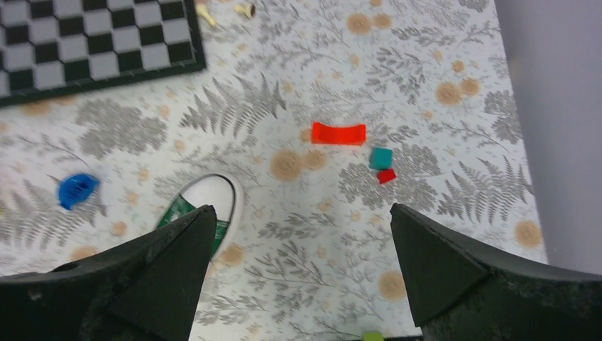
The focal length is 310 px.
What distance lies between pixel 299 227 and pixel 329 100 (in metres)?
0.195

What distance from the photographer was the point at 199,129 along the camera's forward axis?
44.2 cm

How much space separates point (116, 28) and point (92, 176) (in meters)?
0.217

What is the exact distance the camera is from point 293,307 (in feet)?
1.318

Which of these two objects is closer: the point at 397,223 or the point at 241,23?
the point at 397,223

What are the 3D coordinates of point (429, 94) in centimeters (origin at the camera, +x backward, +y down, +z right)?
(-48.1, -12.4, 19.8)

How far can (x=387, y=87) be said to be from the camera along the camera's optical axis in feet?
1.569

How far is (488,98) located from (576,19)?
0.446ft

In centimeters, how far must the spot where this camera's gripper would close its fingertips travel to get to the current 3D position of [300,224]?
28.0

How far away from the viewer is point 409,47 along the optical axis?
496 millimetres

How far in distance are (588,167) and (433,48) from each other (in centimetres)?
27.4

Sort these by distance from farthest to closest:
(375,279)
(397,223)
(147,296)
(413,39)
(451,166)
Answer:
(413,39) → (451,166) → (375,279) → (397,223) → (147,296)

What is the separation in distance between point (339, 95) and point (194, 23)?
0.791 feet

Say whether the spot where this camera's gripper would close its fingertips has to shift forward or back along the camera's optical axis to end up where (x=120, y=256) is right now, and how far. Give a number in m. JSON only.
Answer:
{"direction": "back", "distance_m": 0.064}

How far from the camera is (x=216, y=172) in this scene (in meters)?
0.431

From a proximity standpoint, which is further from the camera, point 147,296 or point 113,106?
point 113,106

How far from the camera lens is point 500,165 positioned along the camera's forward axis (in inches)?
18.28

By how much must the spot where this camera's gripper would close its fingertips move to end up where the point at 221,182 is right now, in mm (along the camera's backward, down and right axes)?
(-238, -8, -103)

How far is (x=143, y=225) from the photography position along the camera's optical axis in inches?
16.11

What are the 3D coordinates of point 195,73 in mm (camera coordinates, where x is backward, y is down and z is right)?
(-459, -151, -163)

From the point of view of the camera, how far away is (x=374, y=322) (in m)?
0.405

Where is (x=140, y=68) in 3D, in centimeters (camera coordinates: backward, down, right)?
(-43.3, -15.0, -23.3)

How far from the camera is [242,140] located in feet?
1.455

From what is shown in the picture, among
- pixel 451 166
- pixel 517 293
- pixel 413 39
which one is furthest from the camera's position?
pixel 413 39

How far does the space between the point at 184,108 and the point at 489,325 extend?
455mm

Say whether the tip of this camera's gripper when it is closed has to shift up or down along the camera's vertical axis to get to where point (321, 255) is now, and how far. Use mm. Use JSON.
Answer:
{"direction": "down", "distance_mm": 92}

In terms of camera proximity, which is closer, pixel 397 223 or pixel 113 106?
pixel 397 223
